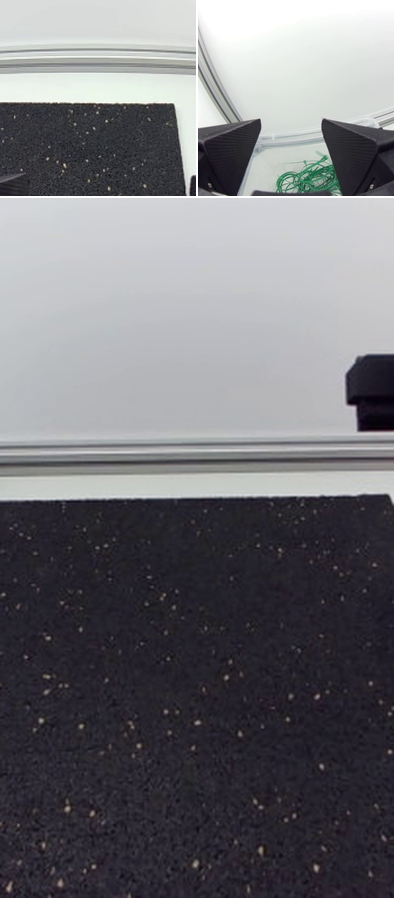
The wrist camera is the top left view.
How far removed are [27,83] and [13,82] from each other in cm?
2.9

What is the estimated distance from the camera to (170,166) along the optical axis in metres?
0.367

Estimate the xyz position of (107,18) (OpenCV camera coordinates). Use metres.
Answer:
(0.016, -0.142, 0.460)

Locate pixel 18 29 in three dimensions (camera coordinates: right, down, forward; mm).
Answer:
(-152, -130, 481)

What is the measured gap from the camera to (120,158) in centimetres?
37.7

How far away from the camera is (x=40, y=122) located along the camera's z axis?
420 millimetres

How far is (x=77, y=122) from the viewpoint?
0.418 metres

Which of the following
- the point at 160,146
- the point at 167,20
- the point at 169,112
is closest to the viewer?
the point at 160,146

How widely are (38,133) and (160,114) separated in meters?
0.197

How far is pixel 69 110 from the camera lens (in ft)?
1.420

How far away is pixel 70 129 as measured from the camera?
410mm

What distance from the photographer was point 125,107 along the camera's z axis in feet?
1.423

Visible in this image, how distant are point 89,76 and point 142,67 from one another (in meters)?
0.100

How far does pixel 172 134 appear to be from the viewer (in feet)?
1.311

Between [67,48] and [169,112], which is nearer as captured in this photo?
[169,112]

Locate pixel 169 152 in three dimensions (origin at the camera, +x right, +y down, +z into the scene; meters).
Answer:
(0.106, 0.080, 0.381)

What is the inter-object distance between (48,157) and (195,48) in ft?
1.108

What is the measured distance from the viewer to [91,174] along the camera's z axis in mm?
364

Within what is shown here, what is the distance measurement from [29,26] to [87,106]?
18.7cm

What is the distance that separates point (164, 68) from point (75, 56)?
0.168m

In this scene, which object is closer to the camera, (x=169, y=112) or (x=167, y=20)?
(x=169, y=112)

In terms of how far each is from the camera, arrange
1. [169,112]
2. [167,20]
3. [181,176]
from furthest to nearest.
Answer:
[167,20] → [169,112] → [181,176]
